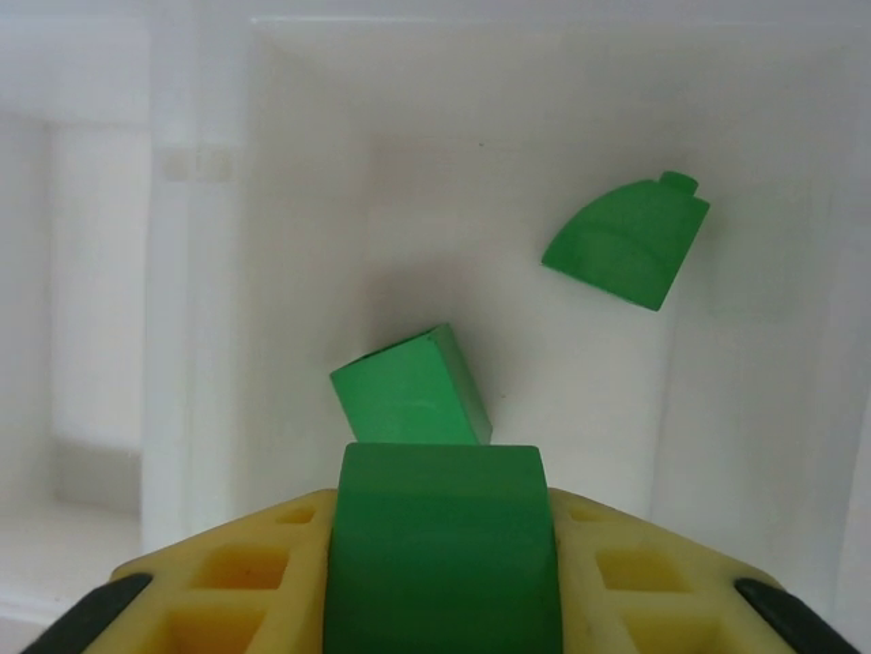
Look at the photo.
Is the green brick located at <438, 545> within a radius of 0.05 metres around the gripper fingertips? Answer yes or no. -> Yes
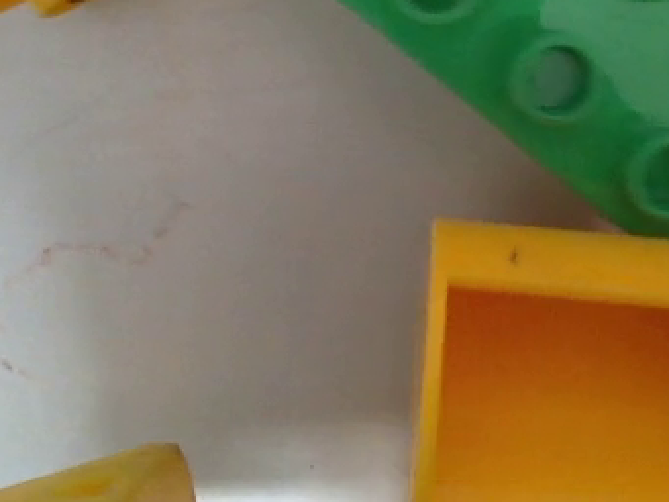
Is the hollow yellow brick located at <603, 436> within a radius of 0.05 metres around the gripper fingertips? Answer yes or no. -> Yes
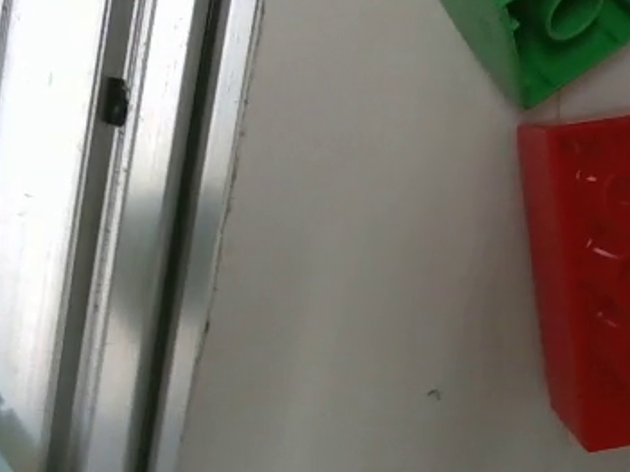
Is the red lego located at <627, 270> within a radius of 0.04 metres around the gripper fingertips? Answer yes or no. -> No
